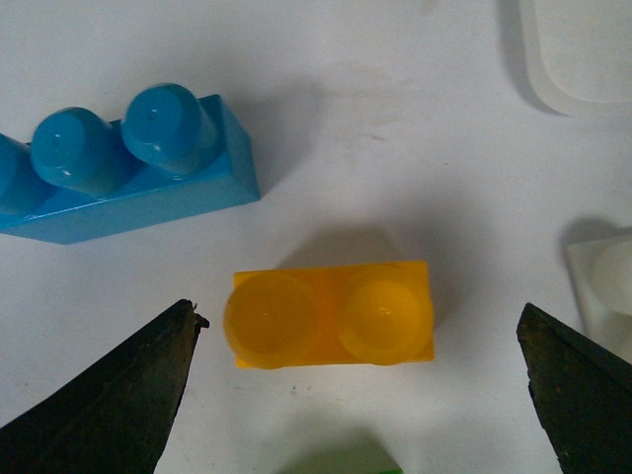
Say the depth of the blue three-stud brick at column 118, row 168. [mm]
134 millimetres

How far into the scene is the spot at pixel column 320, row 293, counting from the camera? [mm]
125 millimetres

Say the depth of the spot at pixel column 561, row 369. [mm]
85 millimetres

What's the camera's distance to the spot at pixel column 118, row 254? [mm]
180 millimetres

For this image, determine the depth of the spot at pixel column 412, row 294. [mm]
106 millimetres

Give the depth of the spot at pixel column 587, row 155 relative to the camera. [mm]
165 millimetres

nearer the camera? the spot at pixel column 88, row 82 or the spot at pixel column 174, row 331
the spot at pixel column 174, row 331

